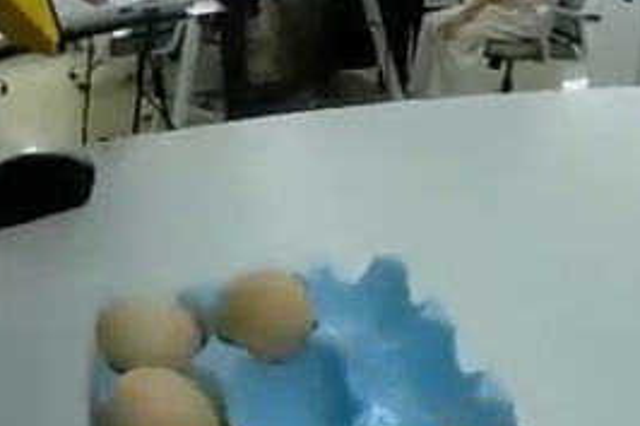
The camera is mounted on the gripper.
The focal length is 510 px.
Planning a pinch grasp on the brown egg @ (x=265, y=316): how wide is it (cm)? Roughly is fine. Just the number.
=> 4
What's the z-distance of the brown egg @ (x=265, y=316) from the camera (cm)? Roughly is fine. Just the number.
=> 19
